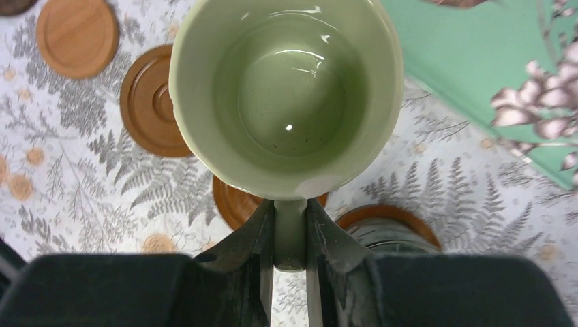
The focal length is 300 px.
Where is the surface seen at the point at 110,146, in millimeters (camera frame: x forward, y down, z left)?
(306, -21, 190)

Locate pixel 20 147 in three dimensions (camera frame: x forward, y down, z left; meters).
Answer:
(0.319, -0.021, 0.297)

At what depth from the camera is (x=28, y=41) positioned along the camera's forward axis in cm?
31.3

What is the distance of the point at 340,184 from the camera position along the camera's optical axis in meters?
0.113

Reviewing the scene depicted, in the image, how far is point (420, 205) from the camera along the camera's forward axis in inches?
10.54

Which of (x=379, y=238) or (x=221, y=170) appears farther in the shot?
(x=379, y=238)

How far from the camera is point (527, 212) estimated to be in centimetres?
25.6

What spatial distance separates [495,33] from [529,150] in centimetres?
10.5

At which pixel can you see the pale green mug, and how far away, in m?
(286, 88), 0.133 m

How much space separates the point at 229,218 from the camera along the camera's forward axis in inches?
11.14

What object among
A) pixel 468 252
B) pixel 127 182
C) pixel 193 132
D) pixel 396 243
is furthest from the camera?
pixel 127 182

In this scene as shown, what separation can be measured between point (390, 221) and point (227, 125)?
0.186 meters

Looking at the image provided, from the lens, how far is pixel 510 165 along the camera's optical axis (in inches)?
10.08

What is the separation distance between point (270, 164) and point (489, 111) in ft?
0.739

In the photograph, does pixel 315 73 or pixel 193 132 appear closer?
pixel 193 132

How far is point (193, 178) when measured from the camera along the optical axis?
0.968 ft

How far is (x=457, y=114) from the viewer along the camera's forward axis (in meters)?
0.260
